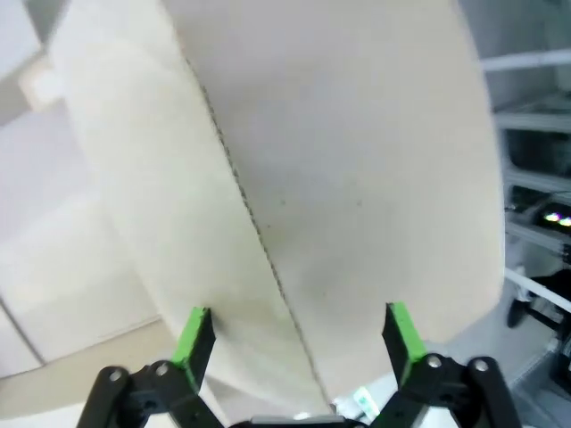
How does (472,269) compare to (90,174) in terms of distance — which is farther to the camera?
(472,269)

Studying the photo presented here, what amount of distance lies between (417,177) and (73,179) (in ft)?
1.148

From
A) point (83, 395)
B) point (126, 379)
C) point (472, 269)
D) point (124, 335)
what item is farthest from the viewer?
point (472, 269)

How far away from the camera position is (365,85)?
0.296 m

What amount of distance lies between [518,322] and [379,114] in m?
2.332

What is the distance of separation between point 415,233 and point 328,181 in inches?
5.02

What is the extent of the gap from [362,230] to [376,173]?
6.2cm

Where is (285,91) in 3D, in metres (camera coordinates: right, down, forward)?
(0.000, -0.120, 0.279)

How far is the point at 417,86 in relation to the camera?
0.310m

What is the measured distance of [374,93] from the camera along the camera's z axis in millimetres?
300

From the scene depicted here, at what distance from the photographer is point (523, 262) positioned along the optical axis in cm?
154.2

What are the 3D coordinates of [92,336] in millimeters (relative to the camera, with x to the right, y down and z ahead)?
(-210, 124, 290)

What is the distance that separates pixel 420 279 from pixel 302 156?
21.7cm

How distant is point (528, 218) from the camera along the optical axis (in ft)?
4.320

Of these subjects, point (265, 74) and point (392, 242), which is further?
point (392, 242)

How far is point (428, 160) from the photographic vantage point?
334 millimetres

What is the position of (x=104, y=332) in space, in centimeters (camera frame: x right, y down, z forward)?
(-19.3, 11.7, 29.2)

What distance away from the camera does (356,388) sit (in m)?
0.402

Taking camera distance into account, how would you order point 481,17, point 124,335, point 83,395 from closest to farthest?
point 83,395, point 124,335, point 481,17

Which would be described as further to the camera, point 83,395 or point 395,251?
point 395,251

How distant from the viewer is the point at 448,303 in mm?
402

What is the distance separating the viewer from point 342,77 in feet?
0.946

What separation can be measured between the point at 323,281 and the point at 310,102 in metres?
0.183
